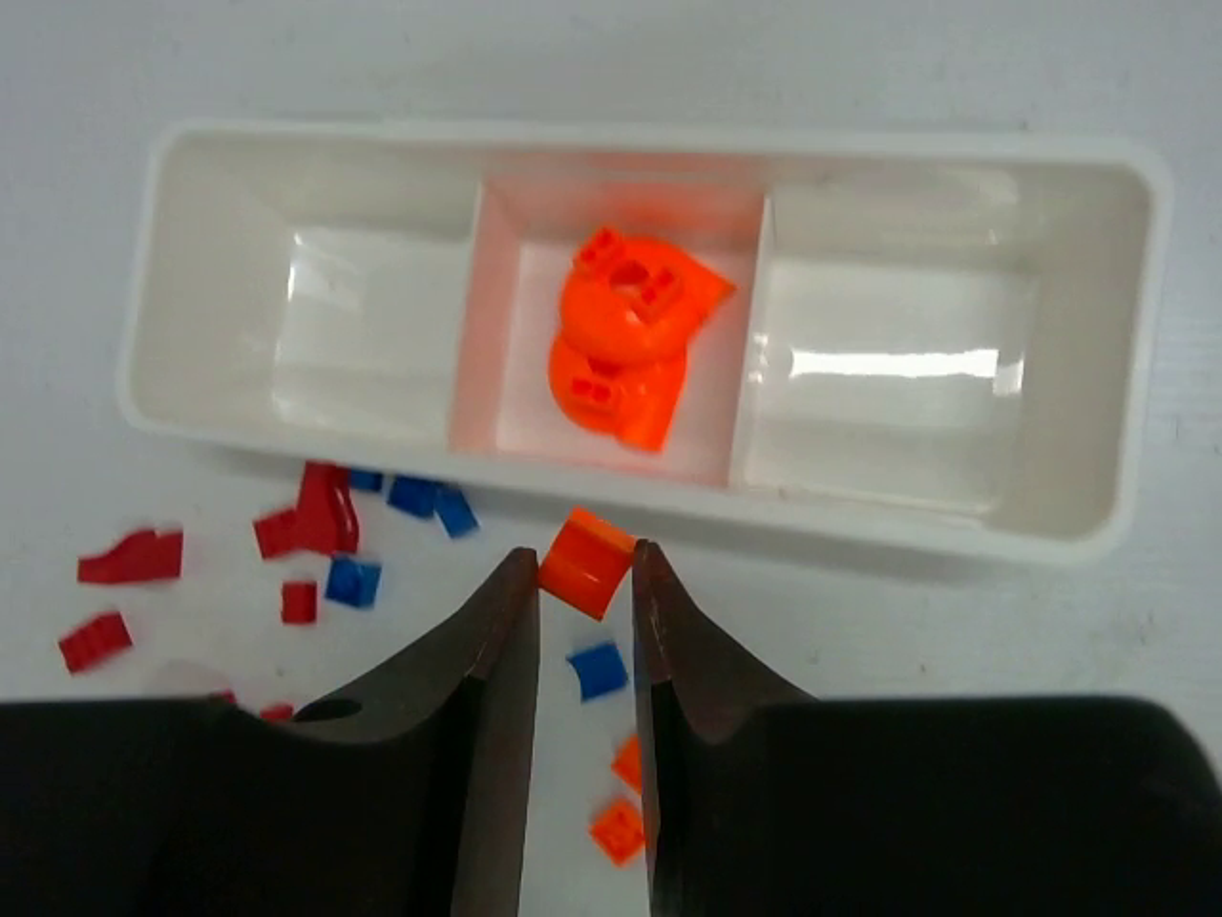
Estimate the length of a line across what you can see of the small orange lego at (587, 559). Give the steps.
Physical span ≈ 1.7 cm
Opposite edges: (566, 602), (606, 524)
Span in pixels = √((606 − 566)² + (602 − 524)²) = 88 px
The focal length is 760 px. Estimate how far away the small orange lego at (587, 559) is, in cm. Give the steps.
Distance = focal length × physical span ÷ span in pixels = 760 × 1.7 ÷ 88 = 14.7 cm
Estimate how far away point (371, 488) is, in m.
0.273
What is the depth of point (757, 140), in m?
0.188
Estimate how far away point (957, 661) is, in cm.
22.9
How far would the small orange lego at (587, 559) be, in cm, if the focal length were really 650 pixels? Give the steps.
Distance = focal length × physical span ÷ span in pixels = 650 × 1.7 ÷ 88 = 12.6 cm
